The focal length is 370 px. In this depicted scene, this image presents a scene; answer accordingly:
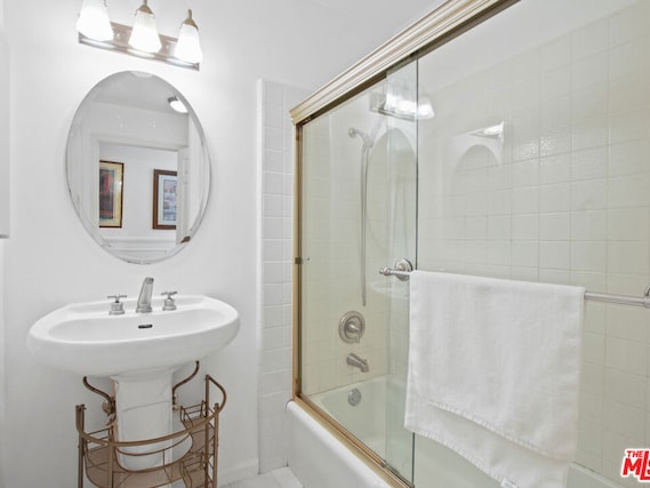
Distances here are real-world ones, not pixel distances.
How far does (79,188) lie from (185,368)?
0.86 meters

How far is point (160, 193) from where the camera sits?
1581 millimetres

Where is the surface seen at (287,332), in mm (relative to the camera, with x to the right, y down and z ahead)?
(-193, 445, 1864)

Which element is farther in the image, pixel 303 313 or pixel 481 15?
pixel 303 313

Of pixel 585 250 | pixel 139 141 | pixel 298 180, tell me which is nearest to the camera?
pixel 585 250

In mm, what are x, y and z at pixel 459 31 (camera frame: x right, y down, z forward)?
(389, -616, 1089)

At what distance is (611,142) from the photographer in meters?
1.22

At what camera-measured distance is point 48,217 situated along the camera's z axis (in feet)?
4.44

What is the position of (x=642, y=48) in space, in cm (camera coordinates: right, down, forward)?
(96, -59, 115)

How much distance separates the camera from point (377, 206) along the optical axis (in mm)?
1511

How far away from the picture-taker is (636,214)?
1.15 m

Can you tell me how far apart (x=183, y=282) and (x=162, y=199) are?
0.37m

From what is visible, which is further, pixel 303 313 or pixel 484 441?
pixel 303 313

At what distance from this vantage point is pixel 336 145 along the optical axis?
1714mm

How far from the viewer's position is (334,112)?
1.67 meters

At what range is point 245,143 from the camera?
1.75m

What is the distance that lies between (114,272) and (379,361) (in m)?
1.16

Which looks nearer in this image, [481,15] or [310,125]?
[481,15]

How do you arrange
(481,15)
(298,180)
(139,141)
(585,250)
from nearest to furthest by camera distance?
(481,15)
(585,250)
(139,141)
(298,180)

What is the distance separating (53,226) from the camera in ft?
4.47

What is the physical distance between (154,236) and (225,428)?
0.95 meters

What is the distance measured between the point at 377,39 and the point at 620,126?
1.43 metres

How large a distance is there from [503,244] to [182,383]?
4.68ft
